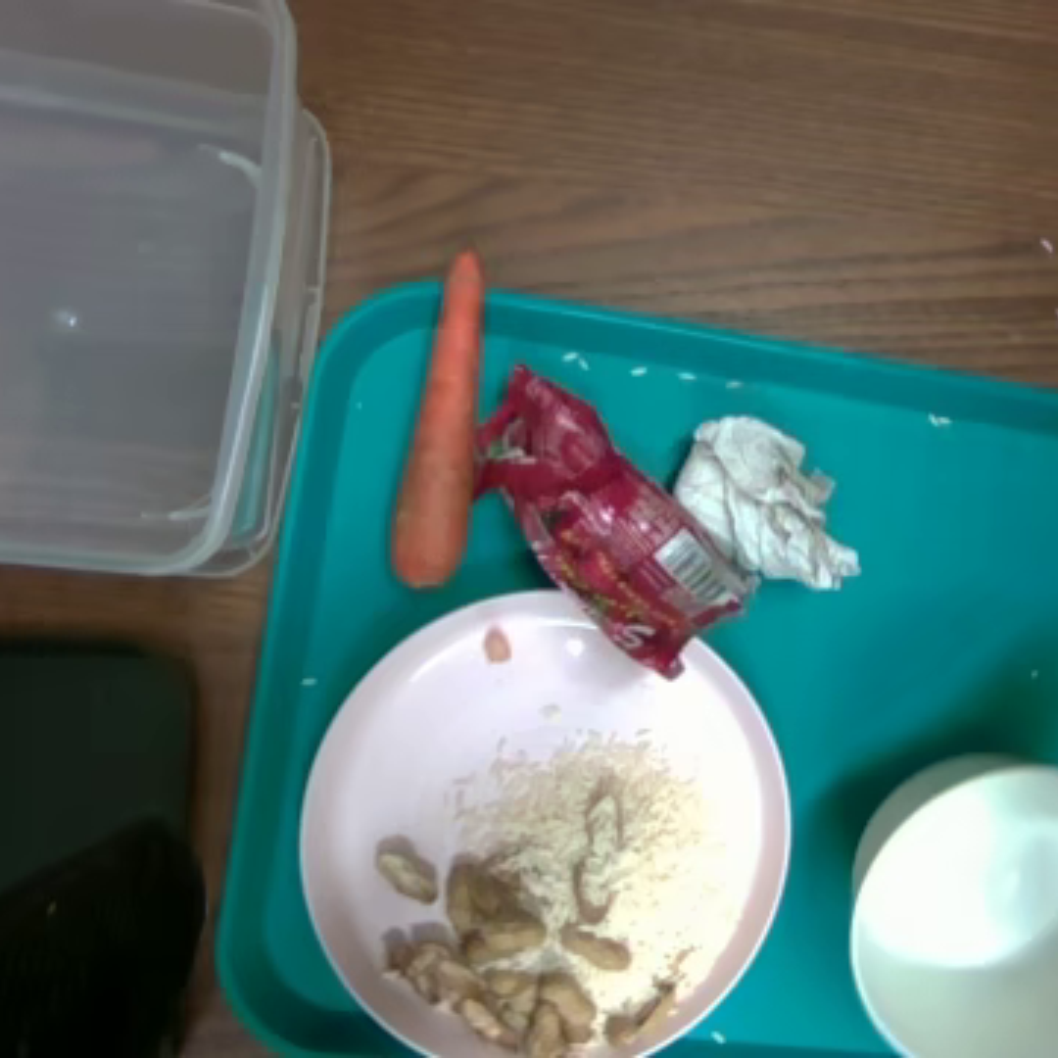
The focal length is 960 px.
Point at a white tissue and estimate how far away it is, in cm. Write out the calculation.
Position in the image: (750, 498)
Opposite edges: (701, 431), (840, 582)
Size in pixels = sqrt((840 - 701)^2 + (582 - 431)^2) = 205 px
Real size ≈ 7.8 cm
Depth = focal length * real size / size in pixels = 960 * 7.8 / 205 = 36.5 cm
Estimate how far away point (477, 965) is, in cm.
36.1
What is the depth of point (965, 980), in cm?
38.4
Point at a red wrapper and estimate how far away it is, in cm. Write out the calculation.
Position in the image: (618, 545)
Opposite edges: (498, 412), (699, 631)
Size in pixels = sqrt((699 - 498)^2 + (631 - 412)^2) = 297 px
Real size ≈ 11.5 cm
Depth = focal length * real size / size in pixels = 960 * 11.5 / 297 = 37.2 cm
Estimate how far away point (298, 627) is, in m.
0.366
